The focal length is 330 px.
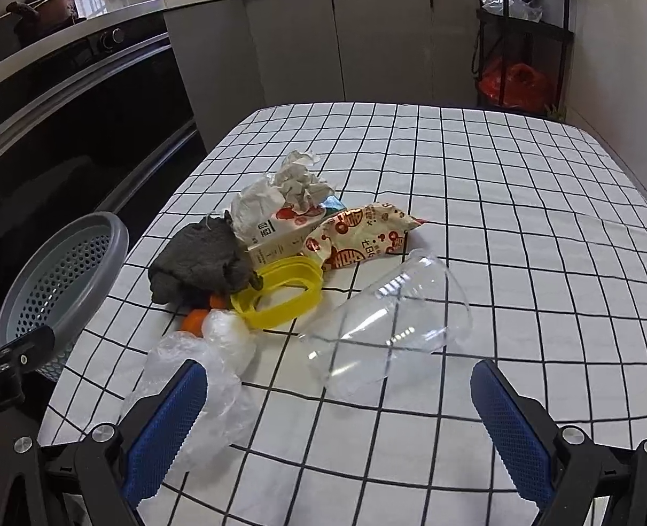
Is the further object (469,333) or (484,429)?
(469,333)

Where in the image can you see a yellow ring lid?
(279, 295)

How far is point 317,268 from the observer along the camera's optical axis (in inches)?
10.12

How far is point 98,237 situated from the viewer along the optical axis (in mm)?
438

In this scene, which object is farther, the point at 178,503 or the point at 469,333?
the point at 469,333

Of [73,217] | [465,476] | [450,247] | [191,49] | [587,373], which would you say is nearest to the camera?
[465,476]

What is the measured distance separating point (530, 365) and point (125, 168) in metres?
0.842

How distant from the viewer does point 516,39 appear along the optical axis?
78.8cm

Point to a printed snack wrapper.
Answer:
[369,236]

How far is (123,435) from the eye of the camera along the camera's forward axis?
2.56 inches

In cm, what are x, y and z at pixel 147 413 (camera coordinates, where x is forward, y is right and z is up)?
(7.5, -5.0, -4.1)

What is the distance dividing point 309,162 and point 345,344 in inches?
5.84

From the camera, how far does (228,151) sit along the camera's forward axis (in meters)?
0.511

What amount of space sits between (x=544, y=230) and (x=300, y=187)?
0.818 ft

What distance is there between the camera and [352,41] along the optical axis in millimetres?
1029

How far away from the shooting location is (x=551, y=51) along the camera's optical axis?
2.098 ft

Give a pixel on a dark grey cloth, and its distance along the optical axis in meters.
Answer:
[199, 263], 0.260 meters

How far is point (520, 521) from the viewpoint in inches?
4.73

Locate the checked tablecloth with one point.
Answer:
(524, 215)

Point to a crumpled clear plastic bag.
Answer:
(223, 401)

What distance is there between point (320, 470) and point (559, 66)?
1.040 metres

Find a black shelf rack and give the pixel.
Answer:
(519, 22)

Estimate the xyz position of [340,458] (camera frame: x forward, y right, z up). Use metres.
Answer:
(0.175, 0.009, -0.119)
